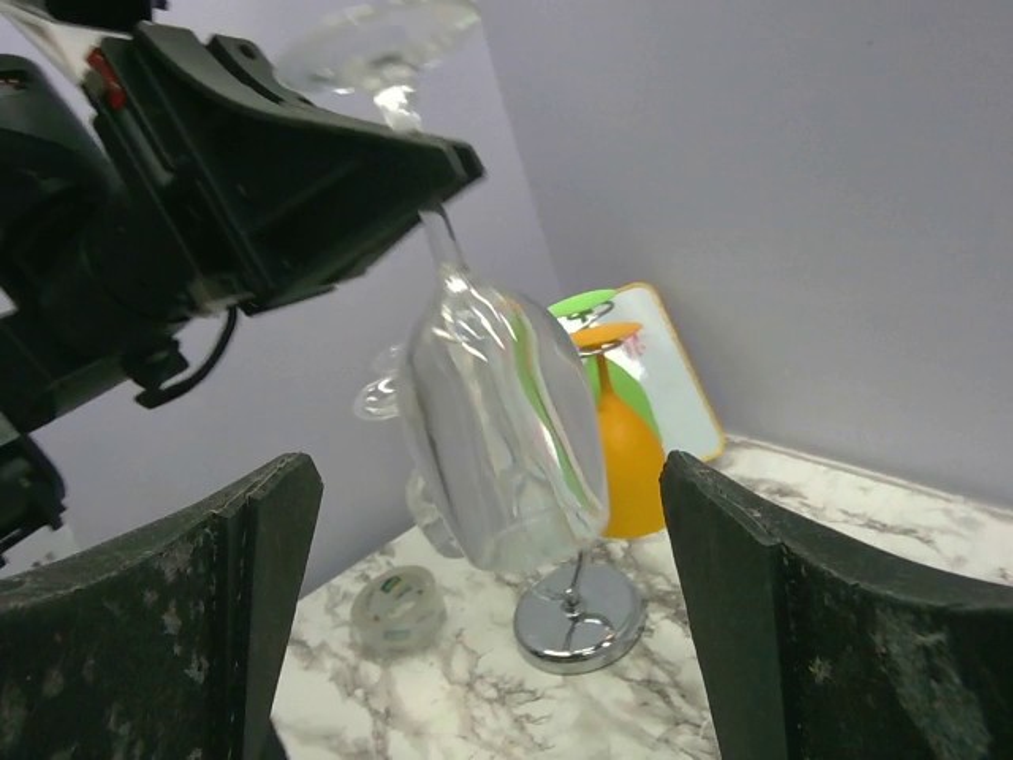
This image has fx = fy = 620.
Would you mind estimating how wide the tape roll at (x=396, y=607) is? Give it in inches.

4.3 in

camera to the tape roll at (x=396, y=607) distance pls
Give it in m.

0.749 m

